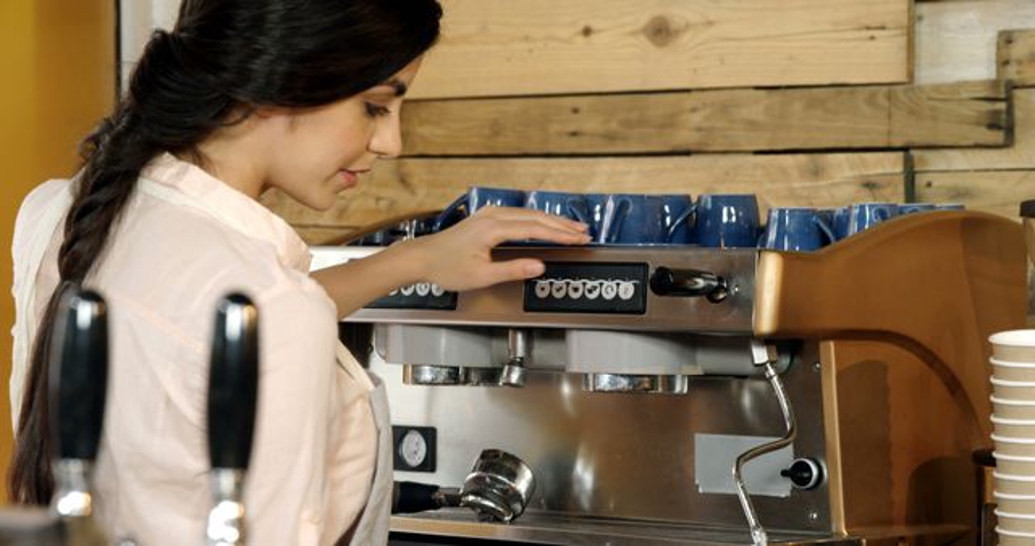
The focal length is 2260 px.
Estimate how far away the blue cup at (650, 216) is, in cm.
255.4
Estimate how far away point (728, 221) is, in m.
2.557
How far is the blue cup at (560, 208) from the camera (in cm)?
260.4
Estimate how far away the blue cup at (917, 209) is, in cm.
256.3
